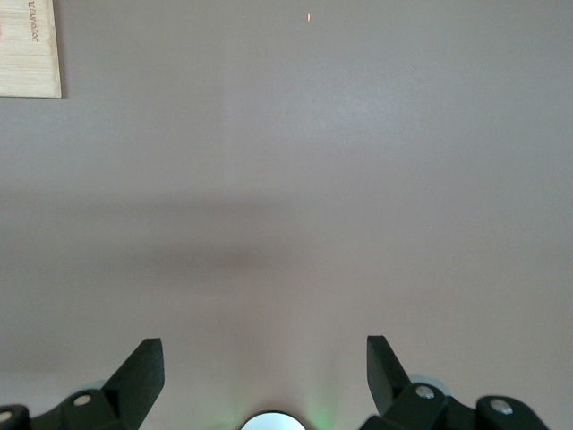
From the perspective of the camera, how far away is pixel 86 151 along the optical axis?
0.603m

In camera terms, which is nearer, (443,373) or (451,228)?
(451,228)

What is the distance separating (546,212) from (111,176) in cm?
77.8

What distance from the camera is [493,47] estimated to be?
0.559 metres

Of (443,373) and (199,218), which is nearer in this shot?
(199,218)

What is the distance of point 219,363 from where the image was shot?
682 mm

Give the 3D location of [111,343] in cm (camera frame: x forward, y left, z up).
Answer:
(67.6, 34.9, -25.0)

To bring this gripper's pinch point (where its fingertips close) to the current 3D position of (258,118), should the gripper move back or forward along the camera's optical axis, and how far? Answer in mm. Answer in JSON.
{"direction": "forward", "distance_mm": 425}

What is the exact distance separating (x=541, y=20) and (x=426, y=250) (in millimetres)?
413

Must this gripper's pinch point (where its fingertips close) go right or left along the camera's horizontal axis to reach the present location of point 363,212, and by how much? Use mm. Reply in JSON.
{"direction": "right", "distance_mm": 143}

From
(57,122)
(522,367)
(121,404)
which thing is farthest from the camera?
(522,367)

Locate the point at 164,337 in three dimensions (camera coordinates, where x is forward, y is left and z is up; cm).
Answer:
(67.2, 24.2, -23.5)

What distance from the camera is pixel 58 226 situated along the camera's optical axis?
62.9 centimetres

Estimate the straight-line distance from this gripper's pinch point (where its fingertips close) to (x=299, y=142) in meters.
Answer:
0.471

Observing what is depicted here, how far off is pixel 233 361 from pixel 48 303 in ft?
1.222

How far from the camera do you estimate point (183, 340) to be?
0.673m

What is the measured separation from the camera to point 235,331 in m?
0.668

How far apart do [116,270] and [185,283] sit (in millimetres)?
131

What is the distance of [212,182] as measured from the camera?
612 mm

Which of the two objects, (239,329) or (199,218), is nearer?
(199,218)

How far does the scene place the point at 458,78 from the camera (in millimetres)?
571

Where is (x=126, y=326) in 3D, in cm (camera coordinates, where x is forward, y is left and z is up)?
(66.8, 31.5, -21.4)

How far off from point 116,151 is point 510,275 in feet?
2.453

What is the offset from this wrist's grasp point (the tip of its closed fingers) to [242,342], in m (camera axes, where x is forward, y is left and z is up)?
(0.509, 0.080, -0.186)

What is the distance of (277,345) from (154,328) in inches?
9.46

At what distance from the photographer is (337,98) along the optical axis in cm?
58.0

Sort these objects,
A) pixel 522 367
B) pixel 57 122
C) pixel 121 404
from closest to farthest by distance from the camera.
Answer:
pixel 121 404 → pixel 57 122 → pixel 522 367
